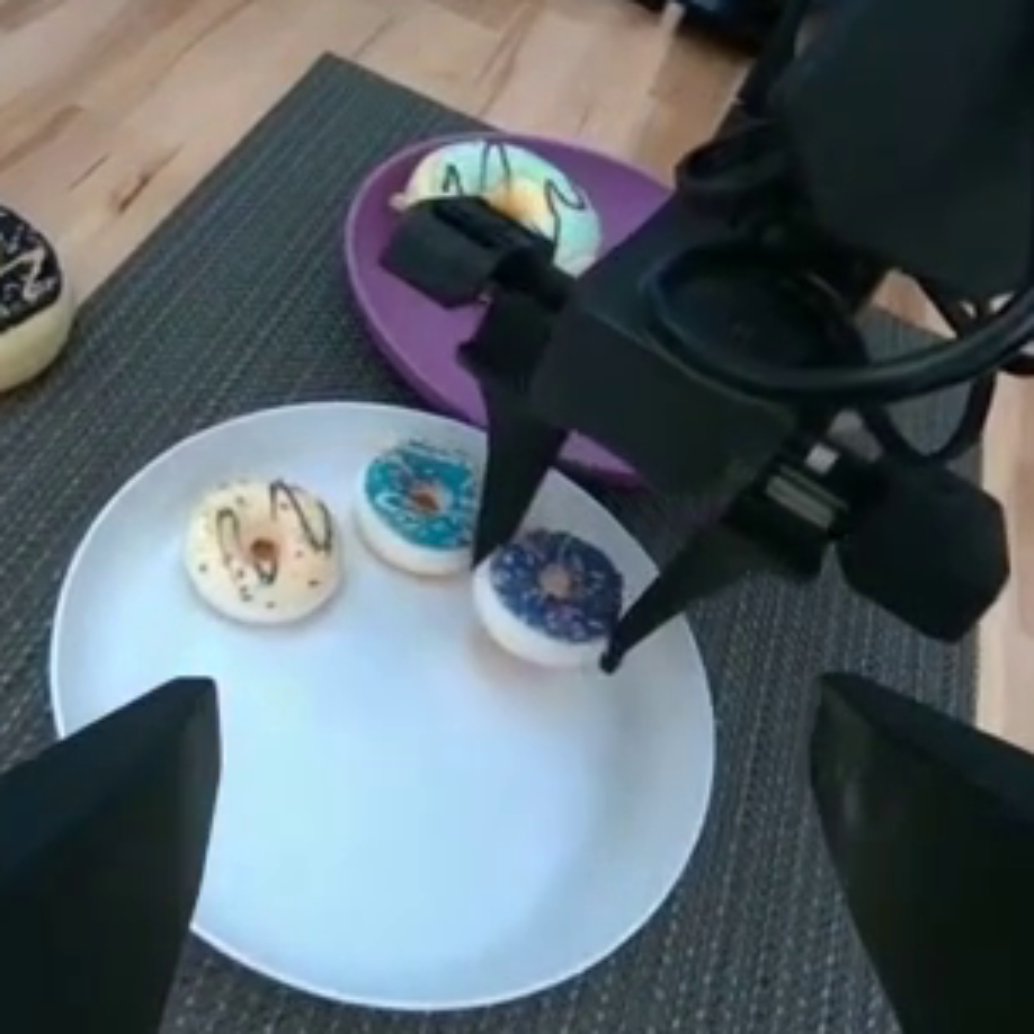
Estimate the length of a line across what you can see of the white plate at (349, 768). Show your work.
True span: about 19.4 cm
Edges: (205, 431), (577, 971)
Span in pixels = sqrt((577 - 205)^2 + (971 - 431)^2) = 656 px
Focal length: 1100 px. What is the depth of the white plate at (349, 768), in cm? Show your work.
Distance = focal length * true span / span in pixels = 1100 * 19.4 / 656 = 32.5 cm
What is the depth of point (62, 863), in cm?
7.2
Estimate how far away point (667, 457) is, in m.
0.24
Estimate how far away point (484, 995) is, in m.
0.27
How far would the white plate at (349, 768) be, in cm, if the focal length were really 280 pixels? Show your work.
Distance = focal length * true span / span in pixels = 280 * 19.4 / 656 = 8.3 cm
